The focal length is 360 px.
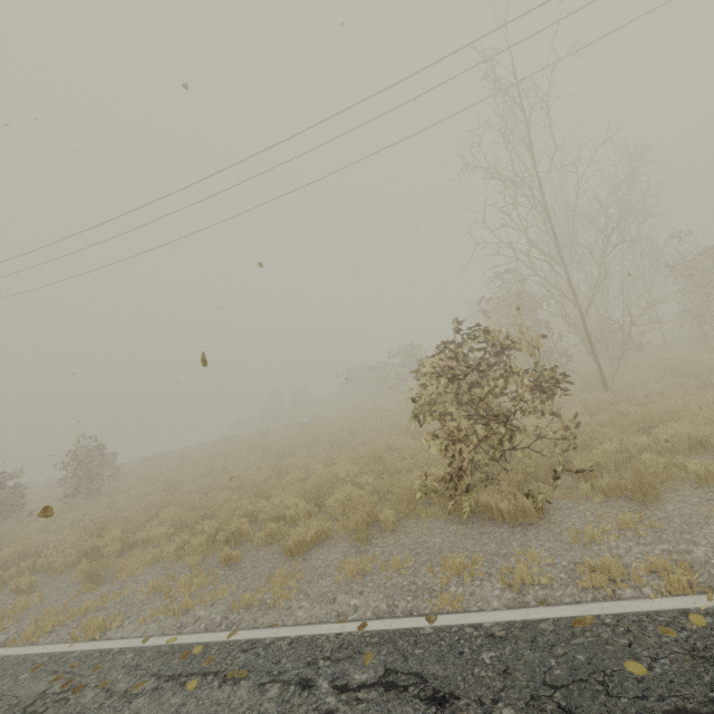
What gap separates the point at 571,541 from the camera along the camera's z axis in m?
4.66

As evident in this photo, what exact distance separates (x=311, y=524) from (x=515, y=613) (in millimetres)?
4136

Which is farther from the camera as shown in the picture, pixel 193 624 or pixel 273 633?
pixel 193 624

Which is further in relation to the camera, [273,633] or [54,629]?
[54,629]

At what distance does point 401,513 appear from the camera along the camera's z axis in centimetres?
677

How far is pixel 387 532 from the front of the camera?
6309 millimetres

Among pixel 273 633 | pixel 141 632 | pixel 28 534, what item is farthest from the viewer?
pixel 28 534

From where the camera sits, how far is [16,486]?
1628 cm

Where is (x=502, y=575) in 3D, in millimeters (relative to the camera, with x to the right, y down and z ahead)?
(1813, 2716, 4445)

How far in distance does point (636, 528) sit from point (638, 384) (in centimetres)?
790

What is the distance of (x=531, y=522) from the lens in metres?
5.41

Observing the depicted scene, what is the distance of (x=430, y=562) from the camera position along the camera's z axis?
5.10 m

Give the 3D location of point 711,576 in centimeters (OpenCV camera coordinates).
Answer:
(354, 219, 357)

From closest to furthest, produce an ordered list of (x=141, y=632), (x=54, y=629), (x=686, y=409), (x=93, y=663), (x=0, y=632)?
(x=93, y=663) → (x=141, y=632) → (x=54, y=629) → (x=0, y=632) → (x=686, y=409)

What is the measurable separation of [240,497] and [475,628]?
27.5 ft

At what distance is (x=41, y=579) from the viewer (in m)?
8.66

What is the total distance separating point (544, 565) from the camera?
4.42m

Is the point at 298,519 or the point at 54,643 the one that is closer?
the point at 54,643

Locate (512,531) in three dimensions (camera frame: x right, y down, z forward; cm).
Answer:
(231, 260, 531)

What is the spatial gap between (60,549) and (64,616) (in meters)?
5.06

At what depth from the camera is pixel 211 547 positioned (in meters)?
7.66

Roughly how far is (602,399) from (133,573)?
12.2 meters
